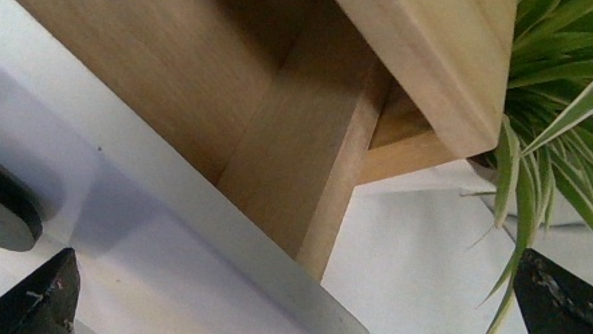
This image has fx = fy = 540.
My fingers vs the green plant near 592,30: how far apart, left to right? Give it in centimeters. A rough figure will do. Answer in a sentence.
Seen from the wrist camera, the green plant near 592,30 is offset from the fingertips by 16 cm right.

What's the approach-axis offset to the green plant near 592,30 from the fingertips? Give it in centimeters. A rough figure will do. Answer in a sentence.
For the fingertips to be even with the green plant near 592,30, the arm must advance 17 cm.

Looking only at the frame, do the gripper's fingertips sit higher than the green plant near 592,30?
No.

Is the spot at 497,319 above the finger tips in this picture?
No.

